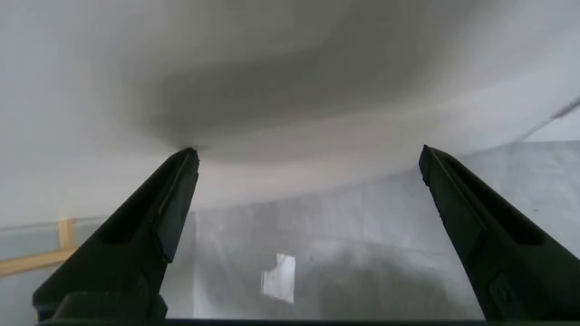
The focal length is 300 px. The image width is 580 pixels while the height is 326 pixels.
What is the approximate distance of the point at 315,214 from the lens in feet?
2.54

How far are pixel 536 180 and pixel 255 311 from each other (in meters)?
0.78

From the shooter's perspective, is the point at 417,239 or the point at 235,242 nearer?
the point at 417,239

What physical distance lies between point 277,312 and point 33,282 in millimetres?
582

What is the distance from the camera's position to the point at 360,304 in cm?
70.5

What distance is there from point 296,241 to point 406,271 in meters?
0.28

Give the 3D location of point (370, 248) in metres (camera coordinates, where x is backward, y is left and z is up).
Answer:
(-0.692, -0.191, -0.202)

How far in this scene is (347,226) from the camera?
725 millimetres

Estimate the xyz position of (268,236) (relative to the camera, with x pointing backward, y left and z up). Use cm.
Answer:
(-84.6, 5.8, -21.3)

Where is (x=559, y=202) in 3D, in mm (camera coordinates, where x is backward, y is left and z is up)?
(-523, -485, -71)

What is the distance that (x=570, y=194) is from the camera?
51.6cm

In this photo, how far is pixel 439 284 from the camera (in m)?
0.61

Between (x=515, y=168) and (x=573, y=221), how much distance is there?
0.400ft

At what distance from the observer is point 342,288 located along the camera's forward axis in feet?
2.38

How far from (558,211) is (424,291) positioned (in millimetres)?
289

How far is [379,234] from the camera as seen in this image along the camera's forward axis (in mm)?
684

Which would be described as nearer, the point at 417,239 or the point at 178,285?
the point at 417,239

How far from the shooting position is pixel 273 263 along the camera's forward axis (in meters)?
0.84

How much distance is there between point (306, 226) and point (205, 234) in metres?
0.38

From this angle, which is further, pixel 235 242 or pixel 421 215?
pixel 235 242

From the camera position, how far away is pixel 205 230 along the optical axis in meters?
0.97
